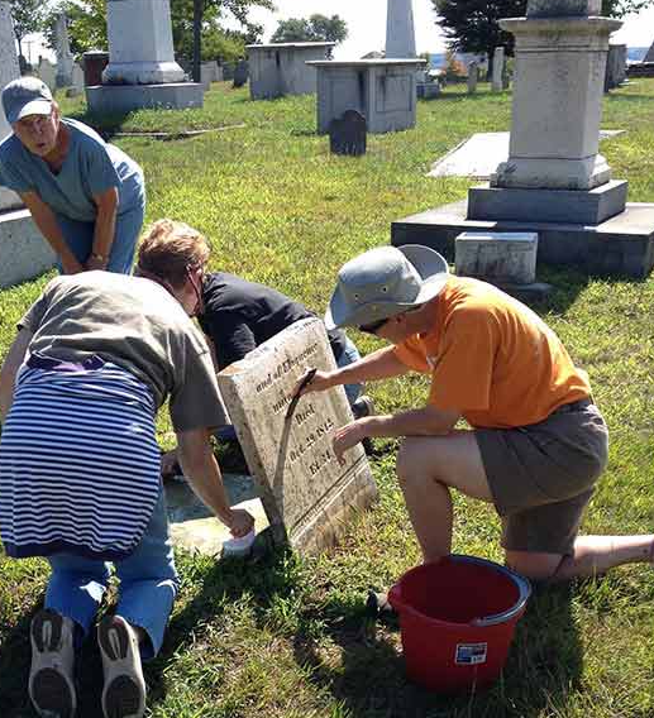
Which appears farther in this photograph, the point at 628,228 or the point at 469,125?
the point at 469,125

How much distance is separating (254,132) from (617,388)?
10.9 m

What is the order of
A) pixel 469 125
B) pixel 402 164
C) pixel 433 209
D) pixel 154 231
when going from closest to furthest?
pixel 154 231 → pixel 433 209 → pixel 402 164 → pixel 469 125

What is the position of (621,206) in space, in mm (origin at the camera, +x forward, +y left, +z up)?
(7870, -2589, 1338)

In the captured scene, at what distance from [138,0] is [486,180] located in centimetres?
883

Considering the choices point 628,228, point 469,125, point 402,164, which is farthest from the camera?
point 469,125

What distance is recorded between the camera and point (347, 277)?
2554 millimetres

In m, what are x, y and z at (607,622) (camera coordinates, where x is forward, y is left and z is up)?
(2.82, -0.90, -0.84)

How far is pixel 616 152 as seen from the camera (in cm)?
1287

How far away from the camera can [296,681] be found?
8.59 feet

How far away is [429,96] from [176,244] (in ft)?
71.6

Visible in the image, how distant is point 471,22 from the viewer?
3201 cm

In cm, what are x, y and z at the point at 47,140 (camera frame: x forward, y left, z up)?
(405, 126, 99)

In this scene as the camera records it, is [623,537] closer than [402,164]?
Yes

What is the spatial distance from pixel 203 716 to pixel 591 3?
21.8 feet

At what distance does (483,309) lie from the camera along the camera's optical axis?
254cm

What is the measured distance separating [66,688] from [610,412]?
10.1ft

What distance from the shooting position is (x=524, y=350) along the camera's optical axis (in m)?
2.62

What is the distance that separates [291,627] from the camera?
9.46 feet

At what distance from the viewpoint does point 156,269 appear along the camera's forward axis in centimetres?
286

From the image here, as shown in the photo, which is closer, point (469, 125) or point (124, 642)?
point (124, 642)

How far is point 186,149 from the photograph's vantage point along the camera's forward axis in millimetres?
12818
